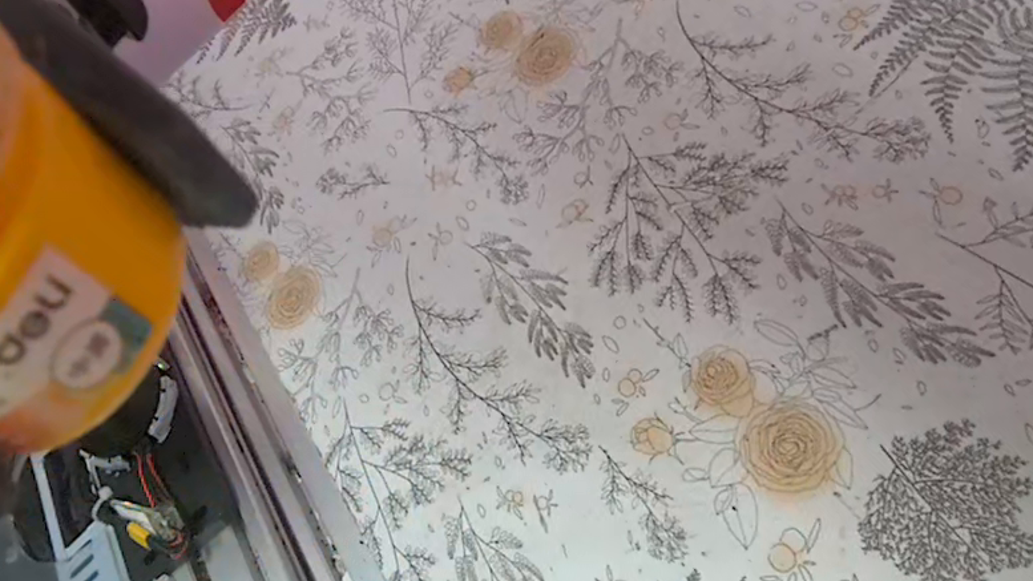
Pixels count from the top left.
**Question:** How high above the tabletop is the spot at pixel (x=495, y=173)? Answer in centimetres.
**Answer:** 0.0

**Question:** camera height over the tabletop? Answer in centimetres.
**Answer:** 38.7

